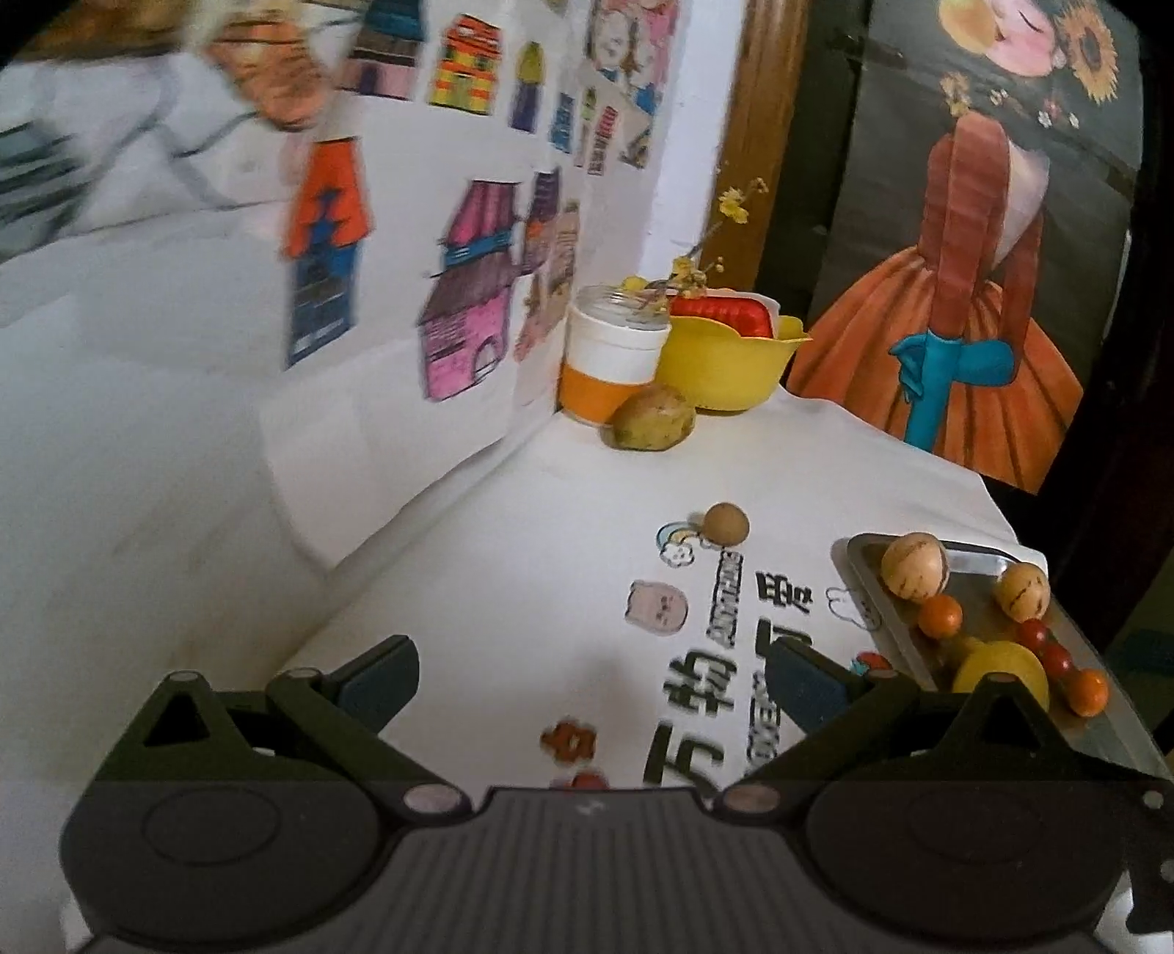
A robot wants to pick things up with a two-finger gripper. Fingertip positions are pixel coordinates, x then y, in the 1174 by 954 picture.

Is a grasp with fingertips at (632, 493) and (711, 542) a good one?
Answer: No

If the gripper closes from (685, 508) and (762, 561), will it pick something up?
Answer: Yes

